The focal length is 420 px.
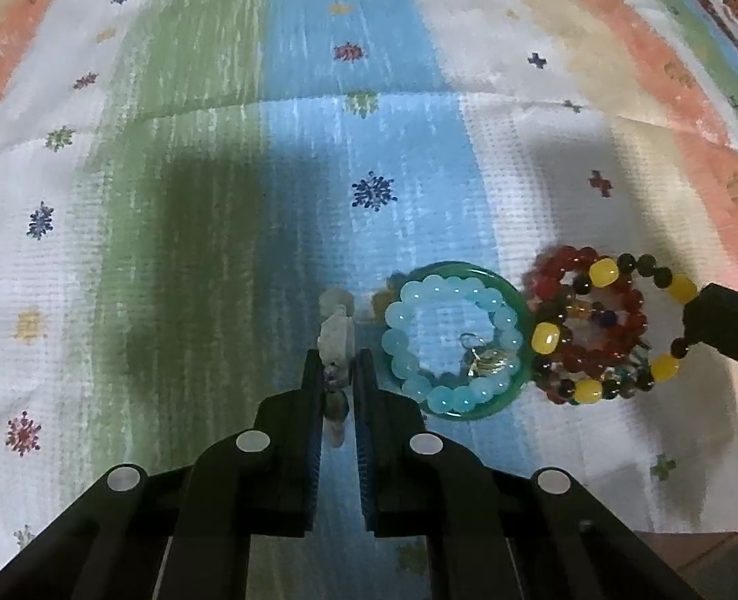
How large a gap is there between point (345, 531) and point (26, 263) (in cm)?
20.9

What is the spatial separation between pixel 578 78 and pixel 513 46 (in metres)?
0.055

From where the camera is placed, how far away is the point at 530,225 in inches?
8.16

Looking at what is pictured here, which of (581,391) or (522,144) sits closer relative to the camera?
(581,391)

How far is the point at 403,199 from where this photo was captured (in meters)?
0.205

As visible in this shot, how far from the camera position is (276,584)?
0.142 metres

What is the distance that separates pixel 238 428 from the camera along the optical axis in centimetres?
16.2

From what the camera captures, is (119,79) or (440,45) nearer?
(119,79)

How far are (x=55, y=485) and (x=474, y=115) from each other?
29.9 centimetres

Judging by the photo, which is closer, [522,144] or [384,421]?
[384,421]

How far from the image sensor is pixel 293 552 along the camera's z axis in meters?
0.148

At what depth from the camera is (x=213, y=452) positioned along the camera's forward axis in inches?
2.89

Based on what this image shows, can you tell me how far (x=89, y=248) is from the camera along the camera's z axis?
0.575ft

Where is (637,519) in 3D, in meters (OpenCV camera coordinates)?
(0.146, 0.121, 0.167)

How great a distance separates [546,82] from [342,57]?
0.143 m

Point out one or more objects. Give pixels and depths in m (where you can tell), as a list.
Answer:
- green bangle (517, 318)
- striped cloth (223, 142): 0.204 m
- pale blue bead bracelet (402, 321)
- small metal charm (486, 363): 0.185 m

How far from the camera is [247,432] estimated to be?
81 millimetres

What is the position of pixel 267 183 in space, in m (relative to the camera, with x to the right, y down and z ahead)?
(-0.051, -0.059, 0.200)
